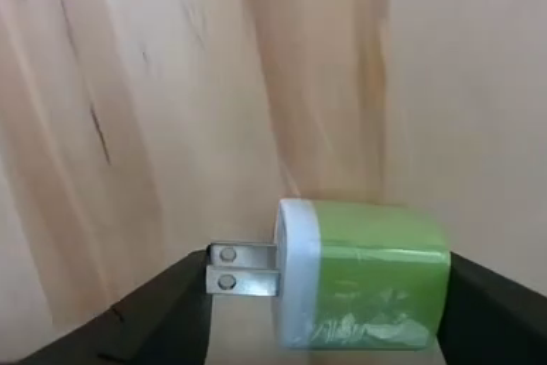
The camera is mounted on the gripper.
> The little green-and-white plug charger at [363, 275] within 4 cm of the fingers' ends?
Yes
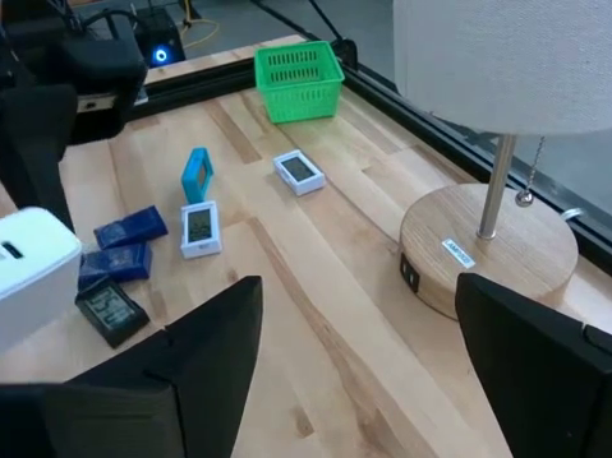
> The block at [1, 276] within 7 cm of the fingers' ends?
No
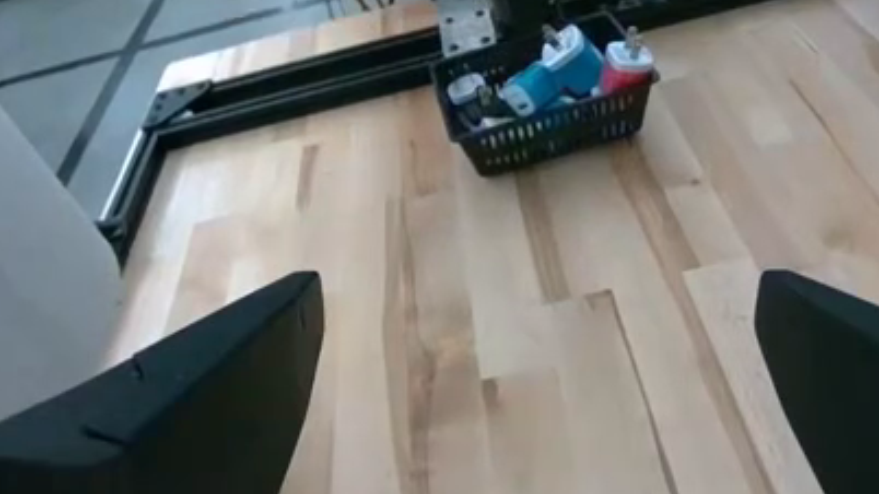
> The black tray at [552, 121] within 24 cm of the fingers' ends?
No
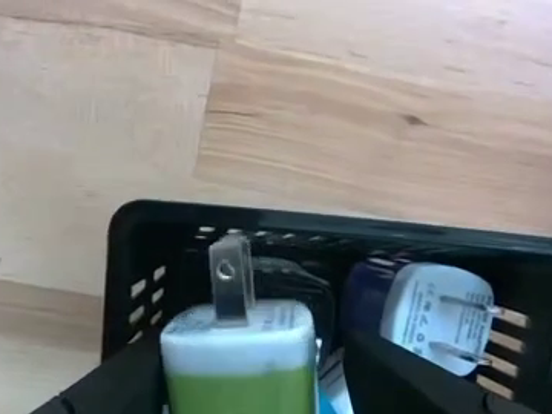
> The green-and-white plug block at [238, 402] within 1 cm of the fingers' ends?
No
